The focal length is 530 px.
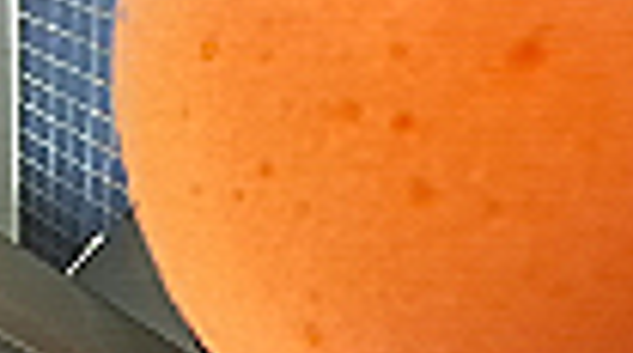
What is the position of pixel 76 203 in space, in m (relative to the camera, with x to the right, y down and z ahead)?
(-0.420, 0.050, 0.959)

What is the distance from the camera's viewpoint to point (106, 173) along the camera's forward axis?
890mm

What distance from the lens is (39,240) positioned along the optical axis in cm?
104.8

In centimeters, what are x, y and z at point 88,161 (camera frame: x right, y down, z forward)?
(-37.7, -2.4, 91.1)

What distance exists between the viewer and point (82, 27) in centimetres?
85.3

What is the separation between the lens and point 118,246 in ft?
1.485

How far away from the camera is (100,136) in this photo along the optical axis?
2.890ft

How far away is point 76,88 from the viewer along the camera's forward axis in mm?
891

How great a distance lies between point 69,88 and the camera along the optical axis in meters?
0.899

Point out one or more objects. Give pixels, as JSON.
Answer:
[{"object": "sponge", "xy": [508, 203]}]

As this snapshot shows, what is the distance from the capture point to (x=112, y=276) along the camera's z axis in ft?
1.512
